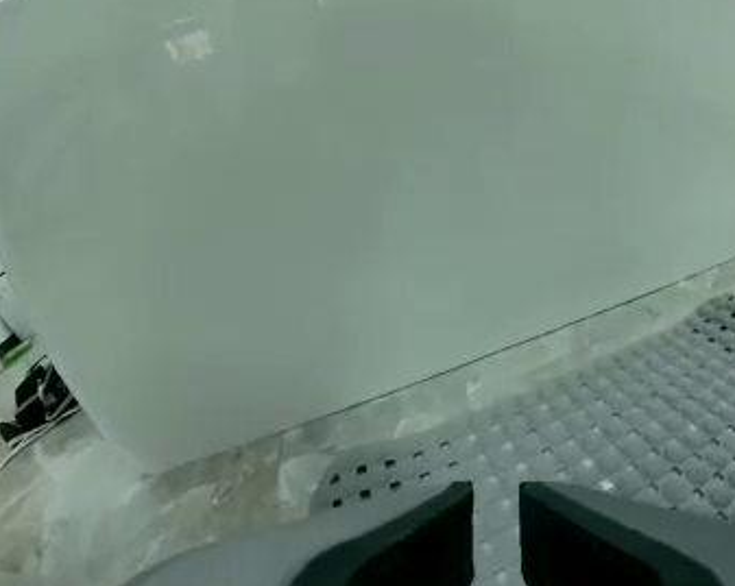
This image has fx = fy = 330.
Looking through the camera, pixel column 720, row 168 is about thirty-three centimetres away.
A string stretched from pixel column 666, row 70 to pixel column 624, row 55 would measure eight centimetres.
The estimated depth of pixel column 624, row 55 from the camera is twenty-eight centimetres.
The distance between the lens and pixel column 725, row 136 is thirty-one centimetres.
The distance from the camera to pixel column 559, row 364 is thirty-five centimetres.
From where the picture was taken, pixel column 666, row 70 is about twenty-eight centimetres away.
Pixel column 611, row 168 lies at a distance from pixel column 269, row 227 of about forty-one centimetres.
